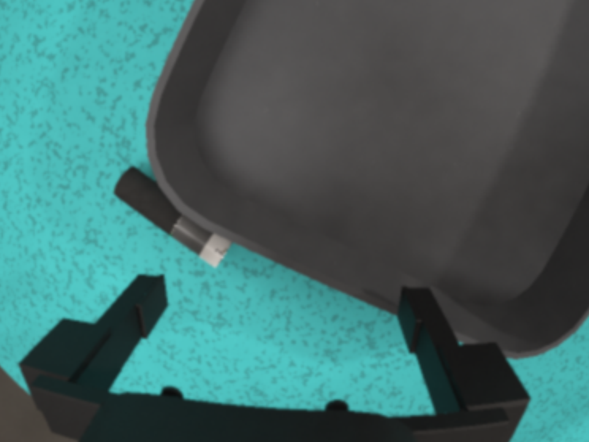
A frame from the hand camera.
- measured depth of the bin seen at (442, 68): 168 mm
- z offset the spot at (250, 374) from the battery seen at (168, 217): 44 mm
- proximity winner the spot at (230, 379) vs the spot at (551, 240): The spot at (551, 240)
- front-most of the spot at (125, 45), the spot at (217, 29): The spot at (217, 29)
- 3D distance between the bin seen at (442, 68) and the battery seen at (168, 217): 151 mm
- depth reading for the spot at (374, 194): 187 mm
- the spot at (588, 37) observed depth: 154 mm
